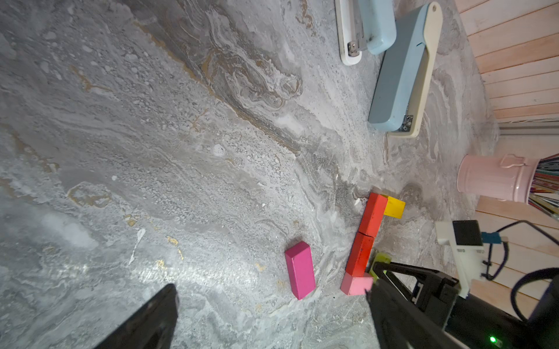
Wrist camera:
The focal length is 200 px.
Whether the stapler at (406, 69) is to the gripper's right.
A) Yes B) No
A) Yes
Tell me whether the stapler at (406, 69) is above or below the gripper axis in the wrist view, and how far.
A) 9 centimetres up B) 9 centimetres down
A) 9 centimetres up
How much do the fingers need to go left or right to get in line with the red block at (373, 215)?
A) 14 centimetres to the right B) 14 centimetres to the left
A) 14 centimetres to the right
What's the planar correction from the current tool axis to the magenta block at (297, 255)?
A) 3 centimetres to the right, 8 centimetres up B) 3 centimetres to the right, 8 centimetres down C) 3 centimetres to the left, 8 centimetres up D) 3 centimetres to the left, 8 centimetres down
B) 3 centimetres to the right, 8 centimetres down
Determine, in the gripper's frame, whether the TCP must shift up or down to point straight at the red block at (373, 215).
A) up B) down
B) down
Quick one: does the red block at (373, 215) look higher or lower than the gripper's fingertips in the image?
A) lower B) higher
B) higher
